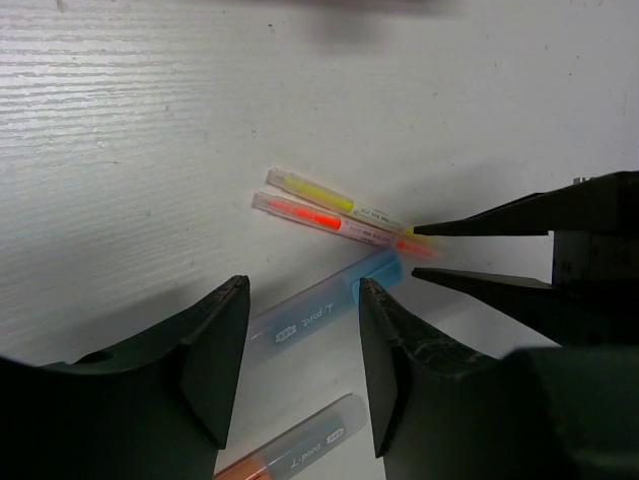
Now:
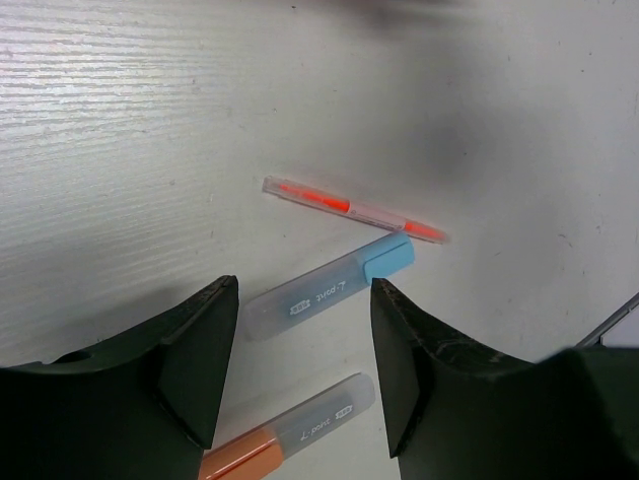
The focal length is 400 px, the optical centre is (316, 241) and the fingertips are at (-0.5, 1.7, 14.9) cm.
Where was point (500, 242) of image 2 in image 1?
[492, 254]
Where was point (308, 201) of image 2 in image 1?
[299, 218]
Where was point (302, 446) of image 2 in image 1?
[293, 473]
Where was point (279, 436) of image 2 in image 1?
[268, 466]
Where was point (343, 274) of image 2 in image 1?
[330, 296]
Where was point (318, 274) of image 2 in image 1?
[305, 297]
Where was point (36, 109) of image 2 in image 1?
out of view
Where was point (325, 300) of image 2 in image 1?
[311, 325]
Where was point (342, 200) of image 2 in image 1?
[332, 216]
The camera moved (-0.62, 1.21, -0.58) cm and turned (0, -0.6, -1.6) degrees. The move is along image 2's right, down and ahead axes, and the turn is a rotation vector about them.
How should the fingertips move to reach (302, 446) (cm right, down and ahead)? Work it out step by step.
Match in image 1: (293, 473)
Lens distortion: small
Corrected for the turn = (293, 473) rotated by (0, 0.6, 1.6) degrees = (291, 472)
Shift in y = 472 - 446 = 26 px
Pixels from centre = 472 - 241 = 231 px
Depth = (focal length × move down - pixels from centre × move ahead) / shift = (400 × 1.21 - 231 × (-0.58)) / 26 = (484 - (-133.98)) / 26 = 617.98 / 26 = 23.8 cm
Right of the camera = (x - centre x) × depth / focal length = (302 - 316) × 23.8 / 400 = -0.8 cm
Down from the camera = (y - centre y) × depth / focal length = (446 - 241) × 23.8 / 400 = 12.2 cm
From the fingertips = (right, down, depth) - fingertips = (-0.8, 12.2, 23.8) - (-0.5, 1.7, 14.9) = (-0.3, 10.5, 8.9) cm
Between the fingers? no
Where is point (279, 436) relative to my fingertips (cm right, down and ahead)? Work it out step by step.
Match in image 1: (268, 466)
Lens distortion: small
Corrected for the turn = (268, 466) rotated by (0, 0.6, 1.6) degrees = (266, 464)
Shift in y = 464 - 436 = 28 px
Pixels from centre = 464 - 241 = 223 px
Depth = (focal length × move down - pixels from centre × move ahead) / shift = (400 × 1.21 - 223 × (-0.58)) / 28 = (484 - (-129.34)) / 28 = 613.34 / 28 = 21.9 cm
Right of the camera = (x - centre x) × depth / focal length = (279 - 316) × 21.9 / 400 = -2.0 cm
Down from the camera = (y - centre y) × depth / focal length = (436 - 241) × 21.9 / 400 = 10.7 cm
From the fingertips = (right, down, depth) - fingertips = (-2.0, 10.7, 21.9) - (-0.5, 1.7, 14.9) = (-1.5, 9.0, 7.0) cm
Between the fingers? no
